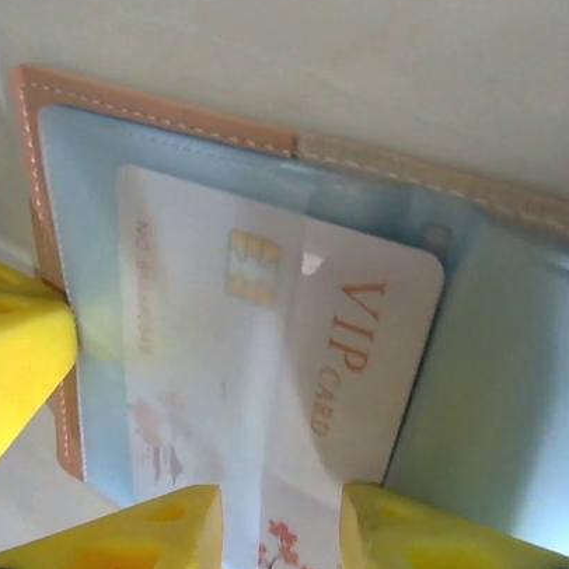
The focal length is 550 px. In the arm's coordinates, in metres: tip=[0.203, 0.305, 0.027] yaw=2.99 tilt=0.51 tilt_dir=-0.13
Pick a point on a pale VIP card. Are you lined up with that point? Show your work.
Pale VIP card: at (292, 344)
Where the gripper would land: (305, 481)
Error right in the picture ≈ -0.003 m
Error up in the picture ≈ 0.028 m
Picture right, in the arm's axes = (cos(yaw), sin(yaw)) = (cos(2.99), sin(2.99)) = (-0.989, 0.151)
Picture up, in the arm's axes = (-sin(yaw), cos(yaw)) = (-0.151, -0.989)
Move = error right × picture right + error up × picture up = -0.003 × (-0.989, 0.151) + 0.028 × (-0.151, -0.989) = (-0.001, -0.028) m
Target = tip + move = (0.203, 0.305) + (-0.001, -0.028) = (0.202, 0.277) m
Length of the move = √((-0.001)² + (-0.028)²) = 0.028 m
Lined up (within 0.02 m)? 0.028 ≥ 0.02, so no
